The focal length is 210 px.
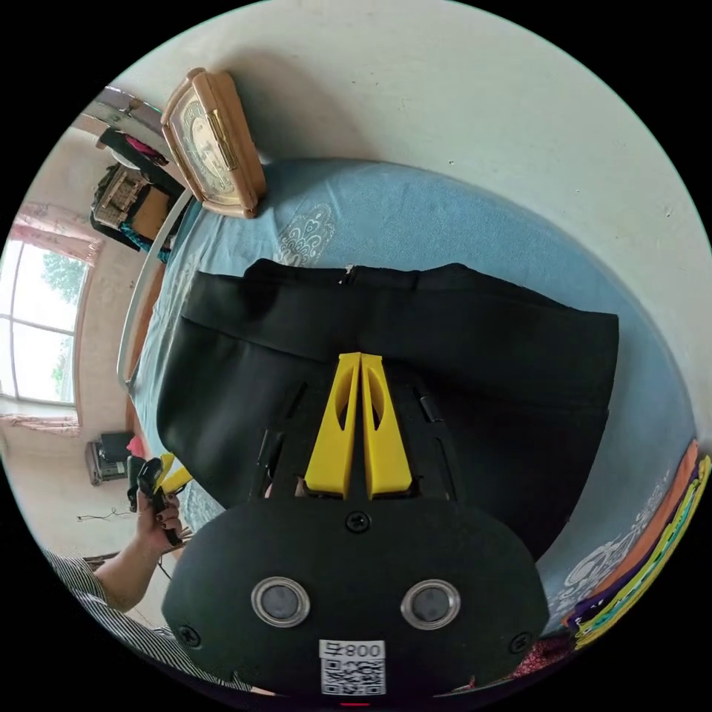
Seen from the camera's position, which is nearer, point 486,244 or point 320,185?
point 486,244

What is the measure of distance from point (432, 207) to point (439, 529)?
32.2cm

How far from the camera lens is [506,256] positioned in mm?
190

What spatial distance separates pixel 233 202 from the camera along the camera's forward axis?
36.3cm

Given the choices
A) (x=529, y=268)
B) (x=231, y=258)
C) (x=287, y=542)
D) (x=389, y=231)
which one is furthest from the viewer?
(x=231, y=258)

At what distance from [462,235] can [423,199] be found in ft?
0.268

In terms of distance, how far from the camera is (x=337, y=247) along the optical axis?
277mm

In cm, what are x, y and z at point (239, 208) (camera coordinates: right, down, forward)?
(-27.5, -35.2, 35.0)

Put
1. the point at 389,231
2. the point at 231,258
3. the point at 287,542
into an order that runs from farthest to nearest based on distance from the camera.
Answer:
the point at 231,258 → the point at 389,231 → the point at 287,542

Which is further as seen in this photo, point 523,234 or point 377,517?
point 523,234

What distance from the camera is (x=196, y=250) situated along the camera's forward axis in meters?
0.451

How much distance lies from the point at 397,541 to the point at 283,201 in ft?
1.616

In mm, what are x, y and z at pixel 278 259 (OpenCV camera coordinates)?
(-138, -174, 314)

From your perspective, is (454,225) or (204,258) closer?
(454,225)

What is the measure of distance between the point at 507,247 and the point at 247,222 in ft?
1.651

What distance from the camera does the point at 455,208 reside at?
213 mm

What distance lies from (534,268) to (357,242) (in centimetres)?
23.3

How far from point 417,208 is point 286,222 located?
0.767 ft

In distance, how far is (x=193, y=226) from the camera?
0.479 m

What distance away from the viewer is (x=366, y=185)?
0.265 meters

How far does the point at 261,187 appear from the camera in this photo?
1.019 feet

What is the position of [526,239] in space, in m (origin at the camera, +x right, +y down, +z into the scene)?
(0.206, -0.152, 0.180)

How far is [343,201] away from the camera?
27.8cm
